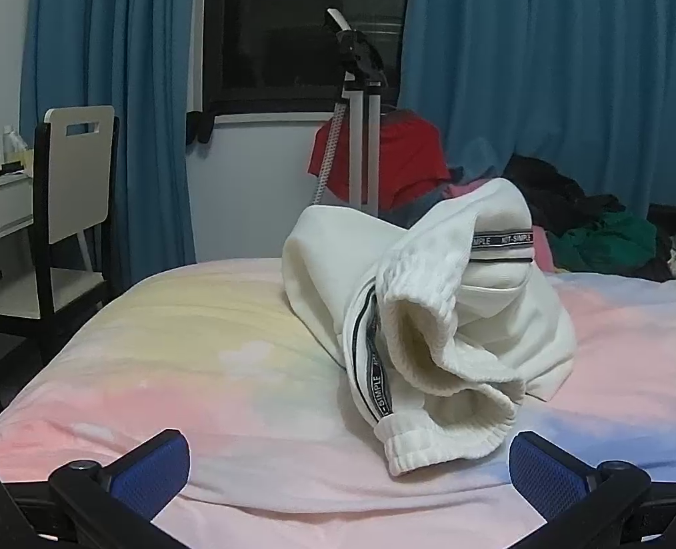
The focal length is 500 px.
depth of the pastel bedsheet at (213, 358) 51.8 cm
depth of the point at (369, 364) 38.2 cm
depth of the tripod at (363, 118) 137.6 cm
